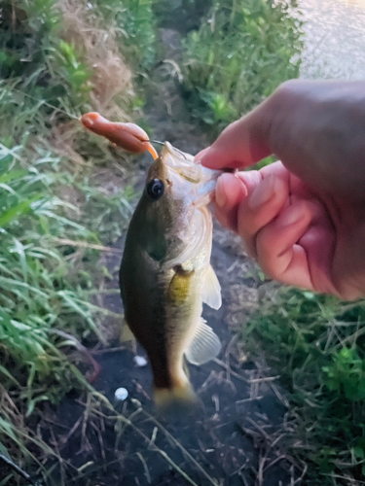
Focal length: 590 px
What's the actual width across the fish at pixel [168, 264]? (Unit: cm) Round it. roughly 6 centimetres
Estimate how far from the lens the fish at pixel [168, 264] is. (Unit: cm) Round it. Depth: 38 centimetres.
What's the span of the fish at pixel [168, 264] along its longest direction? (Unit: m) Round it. Roughly 0.19 metres at its longest.
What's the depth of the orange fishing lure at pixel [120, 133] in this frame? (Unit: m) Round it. 0.39 metres, roughly.
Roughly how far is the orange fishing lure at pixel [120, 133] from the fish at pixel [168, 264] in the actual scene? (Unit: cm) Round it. About 9 centimetres, straight-line.
